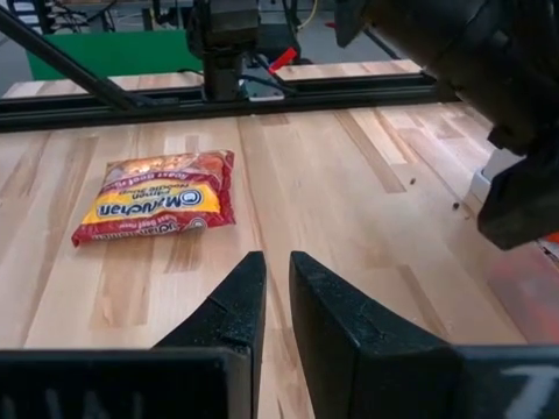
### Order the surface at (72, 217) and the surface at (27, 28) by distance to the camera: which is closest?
surface at (72, 217)

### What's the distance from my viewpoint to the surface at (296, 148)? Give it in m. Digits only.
0.478

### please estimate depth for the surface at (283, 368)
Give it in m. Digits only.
0.255

